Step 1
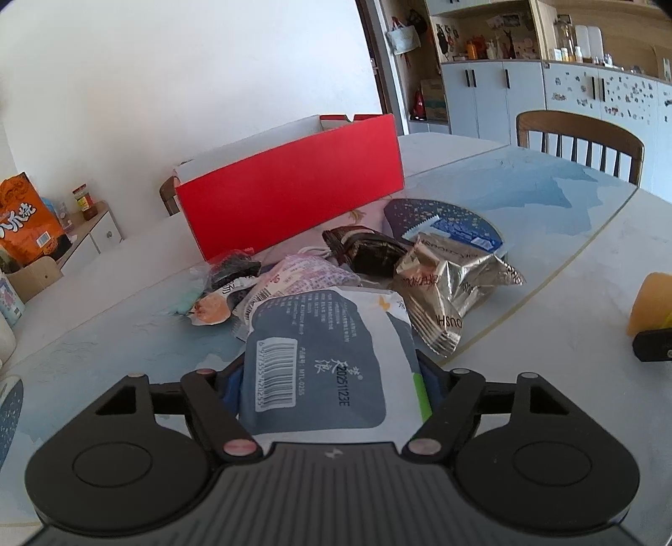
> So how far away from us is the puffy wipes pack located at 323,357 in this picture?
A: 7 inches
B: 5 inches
B
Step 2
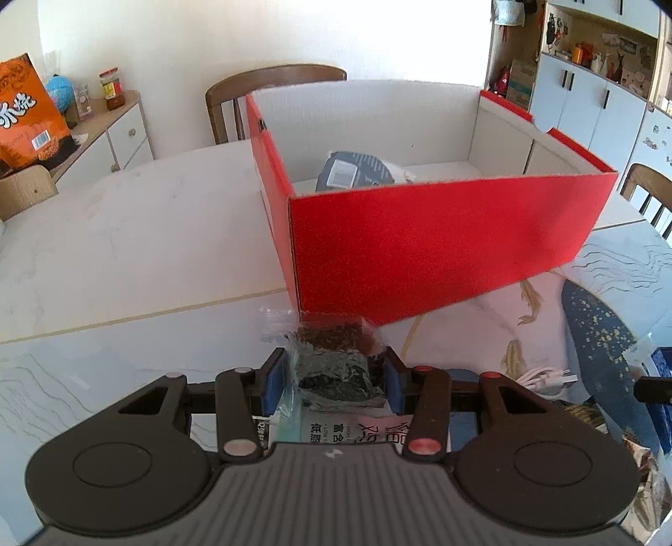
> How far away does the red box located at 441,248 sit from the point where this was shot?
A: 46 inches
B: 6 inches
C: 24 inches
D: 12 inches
B
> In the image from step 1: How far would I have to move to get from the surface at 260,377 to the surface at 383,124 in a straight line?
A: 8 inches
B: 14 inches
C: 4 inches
B
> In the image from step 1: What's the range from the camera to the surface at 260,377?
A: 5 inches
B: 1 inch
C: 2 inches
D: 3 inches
A
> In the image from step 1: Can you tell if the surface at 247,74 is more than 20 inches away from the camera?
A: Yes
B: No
A
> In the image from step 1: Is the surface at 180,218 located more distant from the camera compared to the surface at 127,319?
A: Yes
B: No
A
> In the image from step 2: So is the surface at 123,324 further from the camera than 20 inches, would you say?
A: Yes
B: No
B
